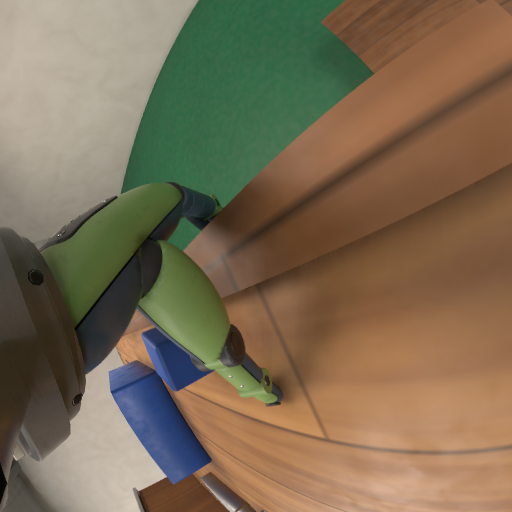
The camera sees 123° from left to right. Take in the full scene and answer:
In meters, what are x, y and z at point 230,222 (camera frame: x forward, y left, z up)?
(0.114, 0.012, 0.016)

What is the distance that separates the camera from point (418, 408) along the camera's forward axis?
0.075 meters

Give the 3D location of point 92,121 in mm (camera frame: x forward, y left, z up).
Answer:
(2034, 1921, 1580)

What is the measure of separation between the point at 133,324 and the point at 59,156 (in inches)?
126.02

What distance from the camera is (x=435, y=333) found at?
0.222ft

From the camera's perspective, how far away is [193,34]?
4.528ft

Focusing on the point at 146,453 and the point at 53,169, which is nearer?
the point at 53,169

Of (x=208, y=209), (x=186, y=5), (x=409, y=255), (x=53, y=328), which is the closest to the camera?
(x=53, y=328)

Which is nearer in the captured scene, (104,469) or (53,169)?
(53,169)

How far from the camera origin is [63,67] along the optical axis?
1180mm

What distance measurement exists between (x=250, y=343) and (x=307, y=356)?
0.049m

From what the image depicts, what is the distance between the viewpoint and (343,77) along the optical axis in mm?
799

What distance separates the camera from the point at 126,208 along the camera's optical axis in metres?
0.076

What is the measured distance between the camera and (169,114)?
1.912m

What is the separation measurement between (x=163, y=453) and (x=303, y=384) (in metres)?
0.546

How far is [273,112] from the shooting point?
1125mm

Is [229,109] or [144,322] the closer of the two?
[144,322]

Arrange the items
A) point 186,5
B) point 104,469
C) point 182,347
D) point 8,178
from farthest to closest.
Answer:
point 104,469 → point 8,178 → point 186,5 → point 182,347

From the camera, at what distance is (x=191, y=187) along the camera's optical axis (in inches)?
74.65

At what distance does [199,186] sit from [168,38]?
1.634 meters

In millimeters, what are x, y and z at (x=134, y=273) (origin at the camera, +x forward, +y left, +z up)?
(66, 37, -5)

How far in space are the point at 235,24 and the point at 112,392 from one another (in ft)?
6.546

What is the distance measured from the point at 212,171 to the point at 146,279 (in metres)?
1.702
